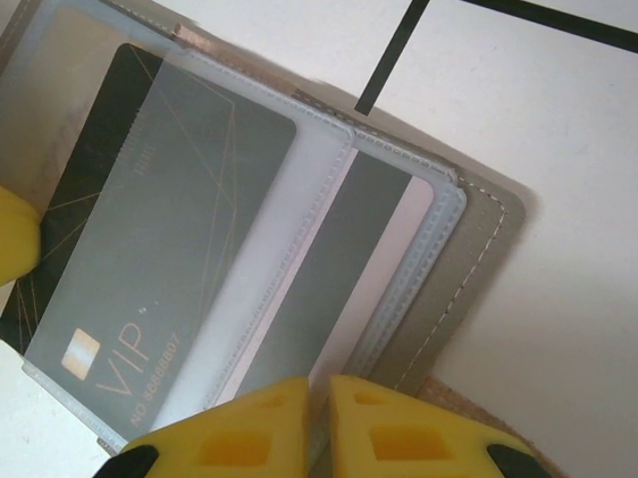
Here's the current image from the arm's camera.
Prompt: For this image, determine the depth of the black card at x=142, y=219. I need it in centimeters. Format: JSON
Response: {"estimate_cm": 10.7}

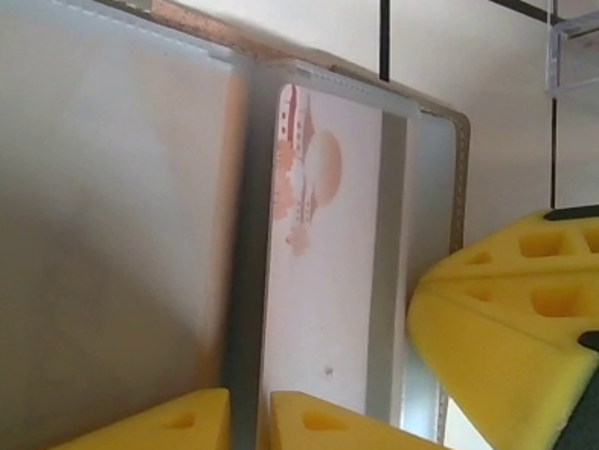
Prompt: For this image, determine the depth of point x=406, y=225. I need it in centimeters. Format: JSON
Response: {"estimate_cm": 13.6}

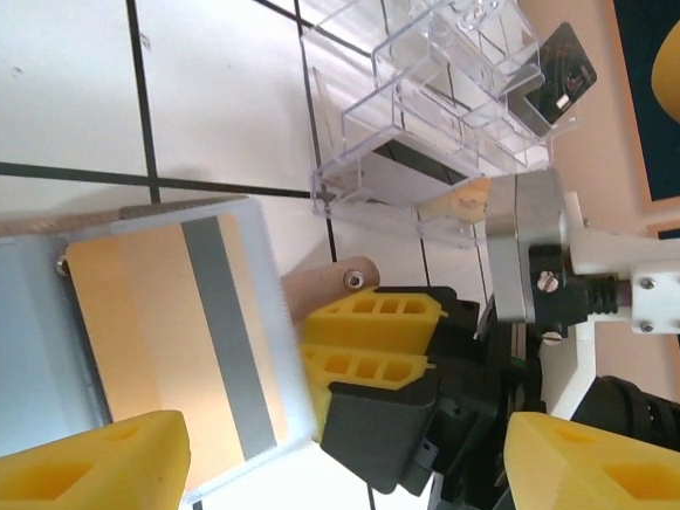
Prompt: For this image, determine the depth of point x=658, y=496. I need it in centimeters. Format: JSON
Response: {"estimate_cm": 7.0}

